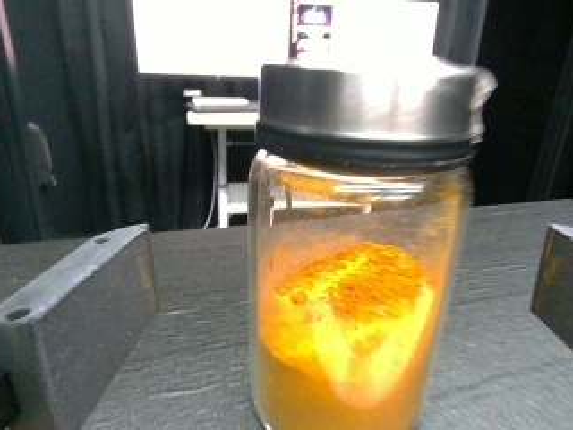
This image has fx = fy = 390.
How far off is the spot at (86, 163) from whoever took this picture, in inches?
Somewhere near 73.1 inches.
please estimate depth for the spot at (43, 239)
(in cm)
Roughly 134.4 centimeters.
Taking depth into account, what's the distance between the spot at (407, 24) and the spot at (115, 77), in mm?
1339 millimeters
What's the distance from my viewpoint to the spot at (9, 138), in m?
Around 1.163 meters.
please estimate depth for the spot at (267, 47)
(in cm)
It's 170.8 centimeters away.
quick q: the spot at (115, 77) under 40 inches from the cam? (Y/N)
N
